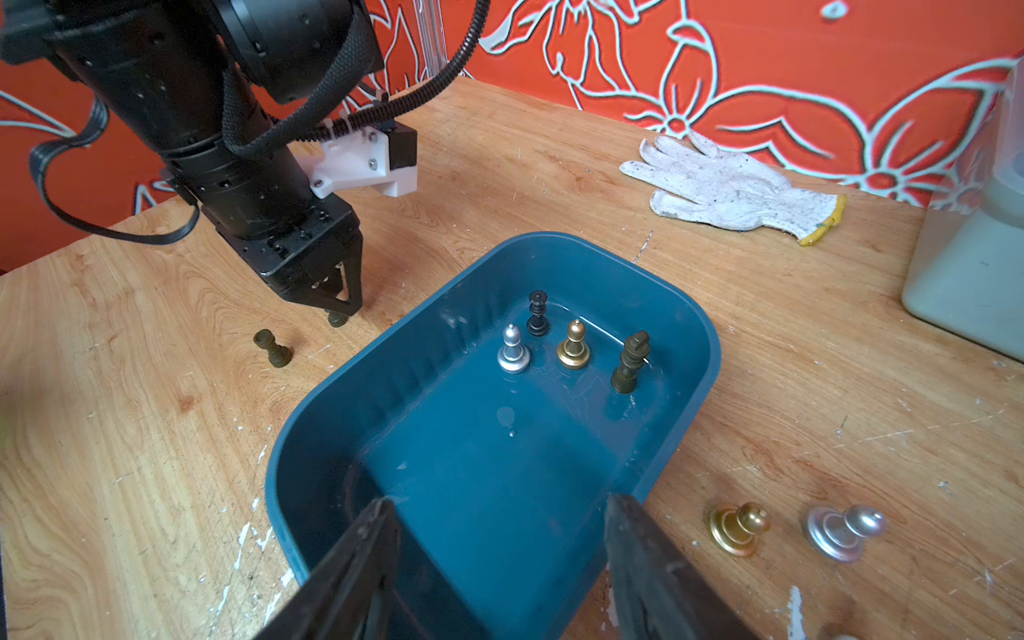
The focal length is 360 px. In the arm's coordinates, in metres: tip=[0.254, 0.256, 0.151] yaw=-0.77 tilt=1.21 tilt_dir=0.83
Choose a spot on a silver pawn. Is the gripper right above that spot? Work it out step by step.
Silver pawn: pixel (513, 354)
Spot straight below the gripper: (519, 593)
Error right in the picture ≈ -0.001 m
Error up in the picture ≈ 0.137 m
Picture right, in the arm's axes = (cos(yaw), sin(yaw)) = (cos(-0.77), sin(-0.77)) = (0.718, -0.696)
Picture up, in the arm's axes = (-sin(yaw), cos(yaw)) = (0.696, 0.718)
Move = error right · picture right + error up · picture up = -0.001 · (0.718, -0.696) + 0.137 · (0.696, 0.718) = (0.095, 0.099) m
Target = tip + move = (0.254, 0.256) + (0.095, 0.099) = (0.349, 0.355) m
Length of the move = √(0.095² + 0.099²) = 0.137 m
Lined up (within 0.02 m)? 0.137 ≥ 0.02, so no
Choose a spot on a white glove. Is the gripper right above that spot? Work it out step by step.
White glove: pixel (737, 194)
Spot straight below the gripper: (519, 593)
Error right in the picture ≈ 0.238 m
Error up in the picture ≈ 0.317 m
Picture right, in the arm's axes = (cos(yaw), sin(yaw)) = (cos(-0.77), sin(-0.77)) = (0.718, -0.696)
Picture up, in the arm's axes = (-sin(yaw), cos(yaw)) = (0.696, 0.718)
Move = error right · picture right + error up · picture up = 0.238 · (0.718, -0.696) + 0.317 · (0.696, 0.718) = (0.392, 0.062) m
Target = tip + move = (0.254, 0.256) + (0.392, 0.062) = (0.646, 0.318) m
Length of the move = √(0.392² + 0.062²) = 0.397 m
Lined up (within 0.02 m)? 0.397 ≥ 0.02, so no
